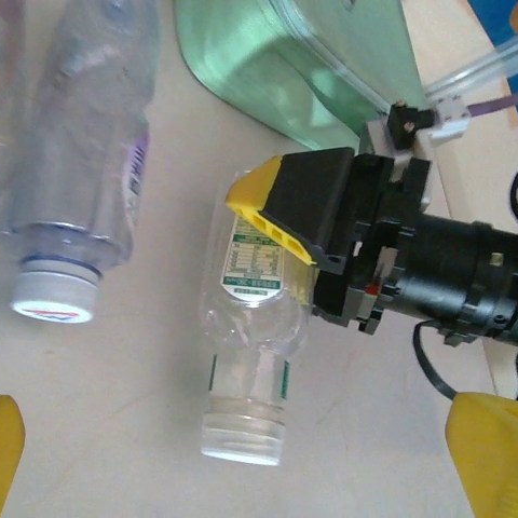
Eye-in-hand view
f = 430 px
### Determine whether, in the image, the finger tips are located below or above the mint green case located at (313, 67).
The finger tips appear below the mint green case located at (313, 67) in the image.

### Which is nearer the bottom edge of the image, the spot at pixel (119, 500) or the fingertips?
The spot at pixel (119, 500) is closer to the bottom edge than the fingertips.

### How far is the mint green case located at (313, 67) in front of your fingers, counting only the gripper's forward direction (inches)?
10.4 in from the fingertips.

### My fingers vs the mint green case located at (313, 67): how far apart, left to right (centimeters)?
It's 5.9 cm right.

